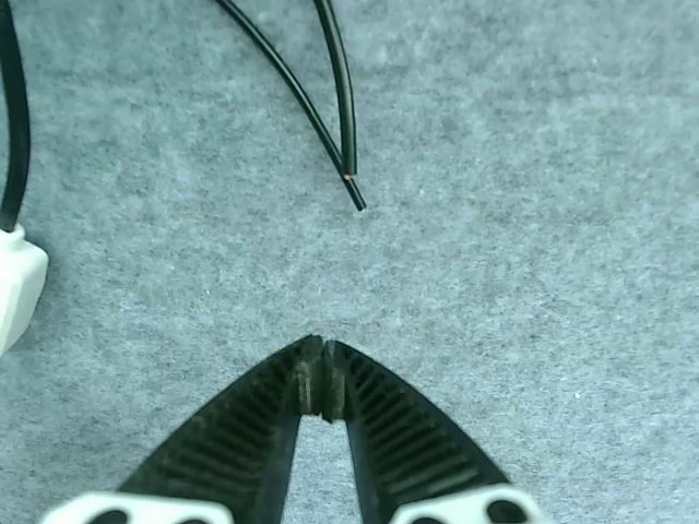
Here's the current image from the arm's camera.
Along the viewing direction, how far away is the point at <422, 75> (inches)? 6.0
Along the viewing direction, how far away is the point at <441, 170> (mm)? 166
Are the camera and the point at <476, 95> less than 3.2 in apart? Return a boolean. False
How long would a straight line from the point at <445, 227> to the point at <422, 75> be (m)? 0.052
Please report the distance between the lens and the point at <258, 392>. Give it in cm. 10.6
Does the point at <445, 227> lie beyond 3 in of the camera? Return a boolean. True
